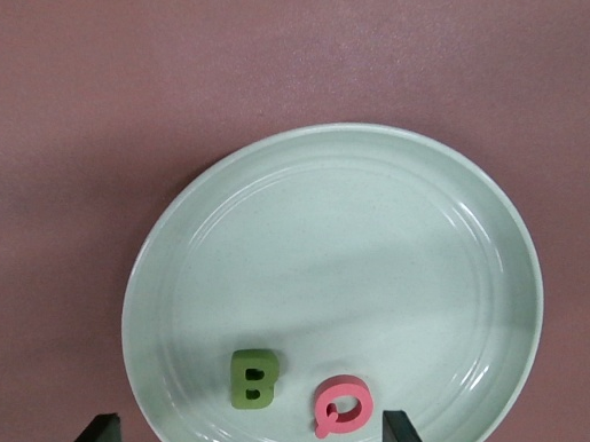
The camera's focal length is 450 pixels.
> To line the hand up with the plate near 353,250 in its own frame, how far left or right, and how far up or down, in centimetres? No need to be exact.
Right by 5 centimetres and up by 6 centimetres.
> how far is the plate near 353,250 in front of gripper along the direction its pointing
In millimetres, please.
61 millimetres.
